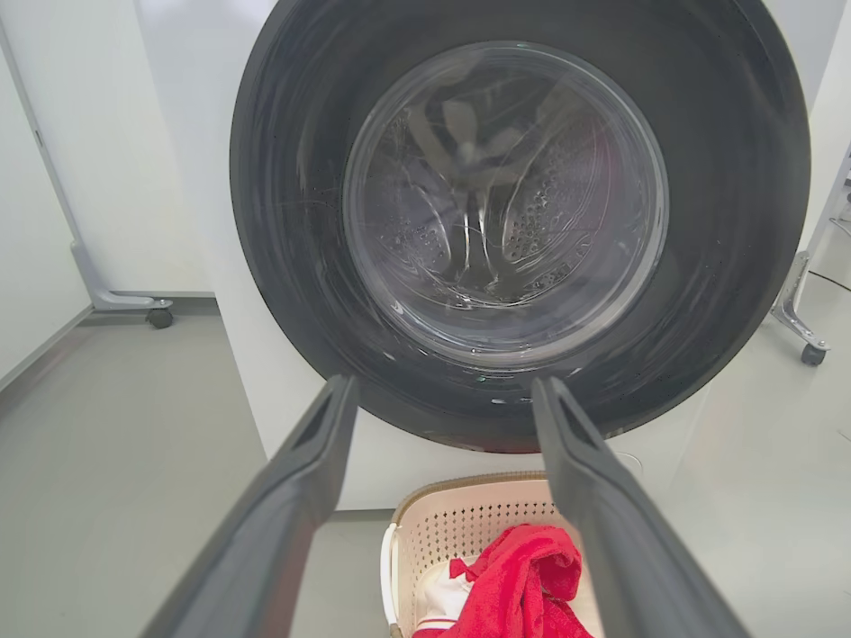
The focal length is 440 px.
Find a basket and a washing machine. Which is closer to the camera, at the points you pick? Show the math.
Basket: at (451, 518), depth: about 55.6 cm
Washing machine: at (495, 176), depth: about 43.7 cm
Depths: 43.7 < 55.6
Closer: washing machine
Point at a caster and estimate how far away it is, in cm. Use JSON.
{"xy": [811, 354], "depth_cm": 103.1}
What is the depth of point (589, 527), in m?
0.072
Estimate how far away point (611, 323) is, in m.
0.445
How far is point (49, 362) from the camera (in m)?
0.925
